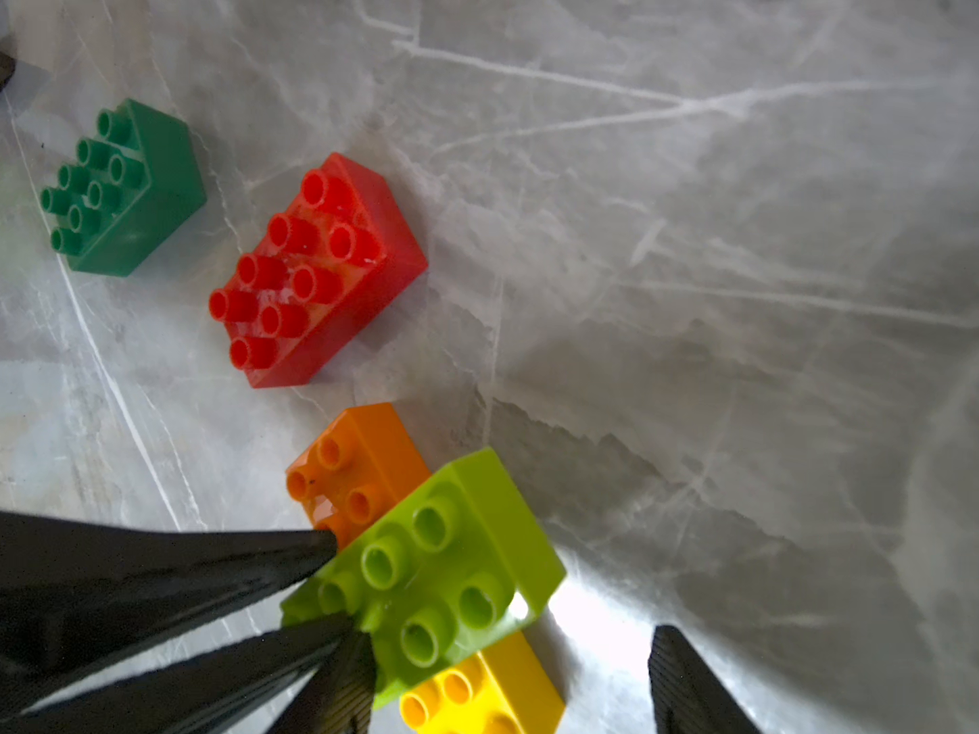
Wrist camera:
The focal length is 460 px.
If the robot finishes with the orange brick located at column 361, row 451 and moves on to the dark green brick located at column 125, row 183, is its sideways motion in the image to the left or right? Answer in JSON.
Answer: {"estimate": "left"}
A tool is carried from the red brick located at column 318, row 268 straight over to the yellow brick located at column 487, row 732. Does it head left or right in the picture? Answer in JSON.
Answer: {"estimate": "right"}
If the arm picks up the dark green brick located at column 125, row 183 and sets it down on the orange brick located at column 361, row 451, is its sideways motion in the image rightward? Answer in JSON.
Answer: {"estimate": "yes"}
If the red brick located at column 318, row 268 were moved to the opposite side of the gripper, would it then be to the right of the gripper from the camera's view? Answer in JSON.
Answer: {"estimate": "yes"}
